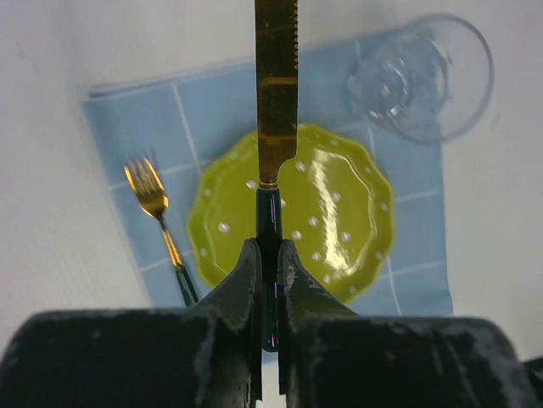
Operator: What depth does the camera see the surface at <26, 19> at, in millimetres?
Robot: 260 mm from the camera.
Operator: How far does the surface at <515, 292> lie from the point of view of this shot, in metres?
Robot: Around 0.387 m.
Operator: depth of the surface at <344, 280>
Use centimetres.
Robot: 34.2 cm or so.
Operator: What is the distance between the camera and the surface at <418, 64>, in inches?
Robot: About 12.0 in from the camera.
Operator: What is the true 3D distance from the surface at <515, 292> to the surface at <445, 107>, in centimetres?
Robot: That's roughly 24.0 cm.
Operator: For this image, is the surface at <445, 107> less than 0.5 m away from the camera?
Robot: yes
